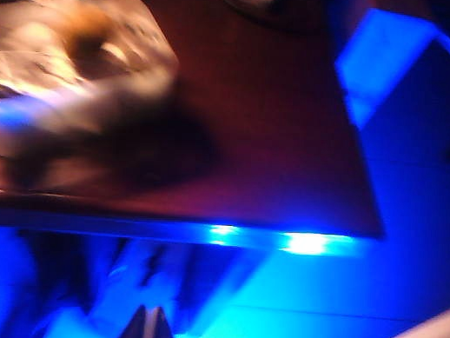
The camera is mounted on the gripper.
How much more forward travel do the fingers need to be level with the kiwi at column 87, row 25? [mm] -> Around 384 millimetres to go.
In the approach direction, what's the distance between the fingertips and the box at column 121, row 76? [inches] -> Roughly 14.0 inches.
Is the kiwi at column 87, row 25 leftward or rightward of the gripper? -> Going by the photo, left.
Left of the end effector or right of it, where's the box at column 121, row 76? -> I'm going with left.
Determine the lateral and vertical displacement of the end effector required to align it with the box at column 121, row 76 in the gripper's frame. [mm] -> Move 69 millimetres to the left and 55 millimetres down.
